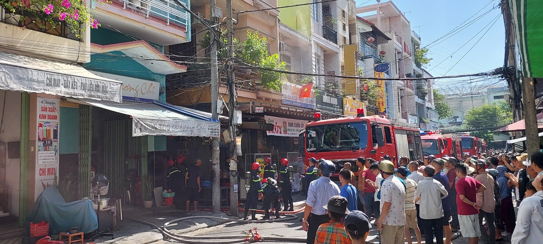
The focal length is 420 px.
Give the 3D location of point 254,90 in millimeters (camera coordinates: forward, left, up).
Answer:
(17655, 711, 1343)

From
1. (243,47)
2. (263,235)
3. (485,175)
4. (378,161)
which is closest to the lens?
(485,175)

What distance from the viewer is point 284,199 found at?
43.3ft

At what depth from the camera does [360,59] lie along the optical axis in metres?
34.4

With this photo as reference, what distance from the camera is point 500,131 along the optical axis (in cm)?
1537

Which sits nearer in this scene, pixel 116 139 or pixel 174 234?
pixel 174 234

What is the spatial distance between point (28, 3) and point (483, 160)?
10650mm

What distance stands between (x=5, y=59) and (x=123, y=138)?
6.21 m

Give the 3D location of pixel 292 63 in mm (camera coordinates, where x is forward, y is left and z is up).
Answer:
(24921, -1243, 3485)

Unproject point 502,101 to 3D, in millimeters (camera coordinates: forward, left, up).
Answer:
(74739, -40498, 3565)

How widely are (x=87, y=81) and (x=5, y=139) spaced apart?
3.18 metres

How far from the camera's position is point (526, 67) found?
414 cm

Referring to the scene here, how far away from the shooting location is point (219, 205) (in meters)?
12.5

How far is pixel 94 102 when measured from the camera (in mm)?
10347

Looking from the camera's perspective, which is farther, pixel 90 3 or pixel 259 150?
pixel 259 150

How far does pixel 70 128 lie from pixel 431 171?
31.2ft

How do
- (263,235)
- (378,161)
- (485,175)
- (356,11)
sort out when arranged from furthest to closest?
(356,11), (378,161), (263,235), (485,175)

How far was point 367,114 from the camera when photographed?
107 ft

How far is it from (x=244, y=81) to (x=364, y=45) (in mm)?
22284

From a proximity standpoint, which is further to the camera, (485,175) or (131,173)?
(131,173)

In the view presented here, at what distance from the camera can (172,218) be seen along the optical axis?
38.6 ft

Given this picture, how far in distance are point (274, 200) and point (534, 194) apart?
325 inches

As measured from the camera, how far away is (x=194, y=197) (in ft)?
43.2
